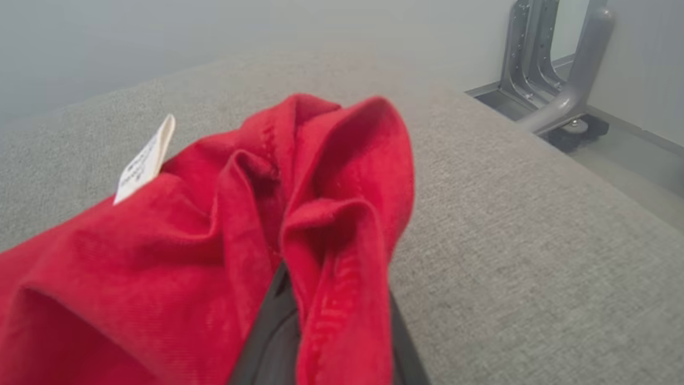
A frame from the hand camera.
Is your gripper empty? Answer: No, it's holding fabric.
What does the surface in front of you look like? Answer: It is a flat grey surface with a woven, fabric-like texture.
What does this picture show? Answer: Your dark gripper is holding a bunched-up piece of red fabric with a white tag above a grey textured surface, with grey metal legs standing on the floor in the background.
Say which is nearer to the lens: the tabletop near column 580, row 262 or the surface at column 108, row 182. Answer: tabletop near column 580, row 262
